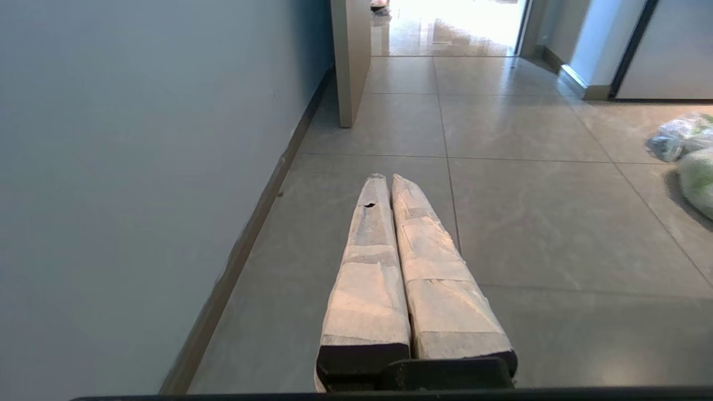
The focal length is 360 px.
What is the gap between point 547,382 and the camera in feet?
2.343

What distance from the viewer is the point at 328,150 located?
1.478 m

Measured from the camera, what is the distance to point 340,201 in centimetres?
121.7

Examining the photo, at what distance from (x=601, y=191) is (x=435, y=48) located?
1639 millimetres

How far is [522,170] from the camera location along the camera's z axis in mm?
1325

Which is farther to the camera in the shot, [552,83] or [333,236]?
[552,83]

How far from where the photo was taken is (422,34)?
2.762 meters

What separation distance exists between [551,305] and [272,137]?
95.9cm

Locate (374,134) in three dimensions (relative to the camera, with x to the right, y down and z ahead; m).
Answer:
(0.084, -0.315, 1.565)

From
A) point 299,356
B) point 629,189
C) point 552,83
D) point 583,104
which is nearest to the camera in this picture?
point 299,356

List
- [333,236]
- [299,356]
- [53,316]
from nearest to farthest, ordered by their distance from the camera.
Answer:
1. [53,316]
2. [299,356]
3. [333,236]

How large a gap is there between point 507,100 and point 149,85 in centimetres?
164.9

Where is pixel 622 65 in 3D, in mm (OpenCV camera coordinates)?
(1220, -648, 1638)

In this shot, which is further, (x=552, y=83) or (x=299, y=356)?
(x=552, y=83)

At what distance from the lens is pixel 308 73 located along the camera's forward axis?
5.358 feet

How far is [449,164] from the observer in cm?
136.9

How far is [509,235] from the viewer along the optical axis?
3.505 feet

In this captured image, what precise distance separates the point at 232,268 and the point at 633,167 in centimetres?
141.6

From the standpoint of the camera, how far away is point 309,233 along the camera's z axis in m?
1.105

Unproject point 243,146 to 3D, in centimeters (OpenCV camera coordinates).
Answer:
(-30.6, -16.7, 99.4)

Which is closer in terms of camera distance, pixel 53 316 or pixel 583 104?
pixel 53 316

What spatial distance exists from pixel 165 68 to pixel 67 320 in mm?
431

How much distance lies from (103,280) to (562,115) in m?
1.810
